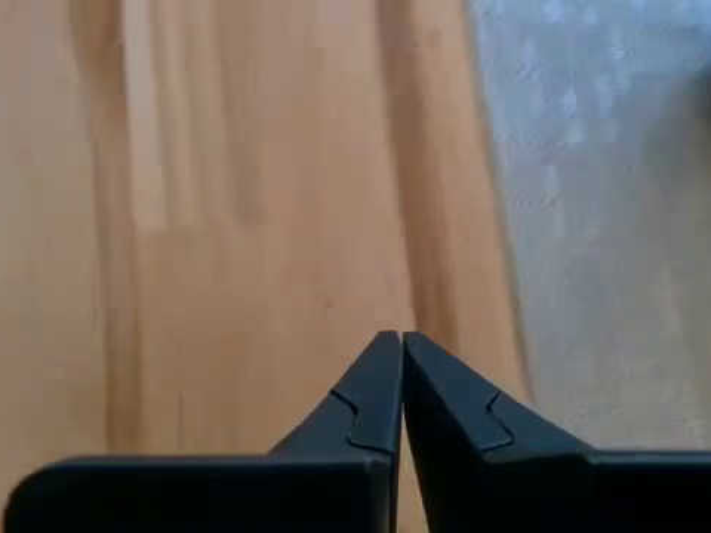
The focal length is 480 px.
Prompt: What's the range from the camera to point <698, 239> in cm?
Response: 21.7 centimeters

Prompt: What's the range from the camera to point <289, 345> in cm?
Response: 16.0 centimeters

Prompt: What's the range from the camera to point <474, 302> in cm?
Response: 18.1 centimeters

